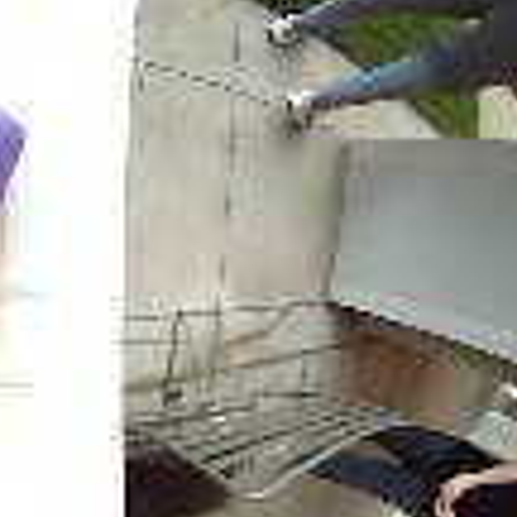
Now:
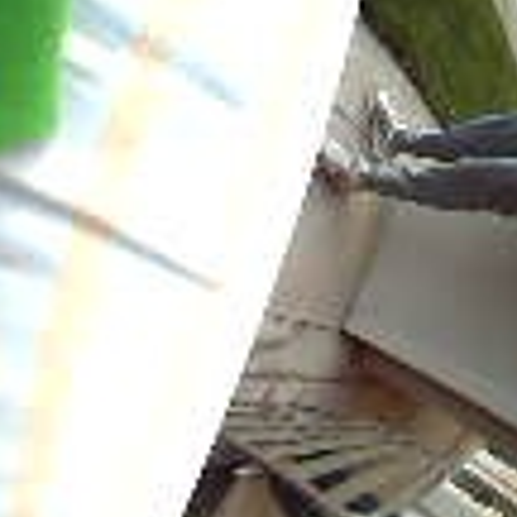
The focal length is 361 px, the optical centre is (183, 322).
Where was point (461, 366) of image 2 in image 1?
[444, 311]
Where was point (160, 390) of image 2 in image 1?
[68, 433]
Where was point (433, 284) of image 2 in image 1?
[400, 240]
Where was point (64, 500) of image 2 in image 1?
[38, 498]
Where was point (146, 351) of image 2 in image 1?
[51, 417]
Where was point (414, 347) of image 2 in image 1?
[396, 302]
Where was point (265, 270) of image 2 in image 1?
[108, 356]
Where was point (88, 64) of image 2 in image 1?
out of view
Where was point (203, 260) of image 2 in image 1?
[65, 367]
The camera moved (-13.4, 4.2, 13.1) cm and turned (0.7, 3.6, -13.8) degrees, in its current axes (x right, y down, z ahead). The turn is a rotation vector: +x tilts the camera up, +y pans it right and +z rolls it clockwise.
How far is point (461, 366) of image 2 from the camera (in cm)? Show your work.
In image 1: (444, 311)
Lens distortion: too large to triangulate
Estimated depth: about 114.7 cm
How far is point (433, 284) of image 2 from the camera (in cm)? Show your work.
In image 1: (400, 240)
Lens distortion: too large to triangulate
Estimated depth: about 125.8 cm
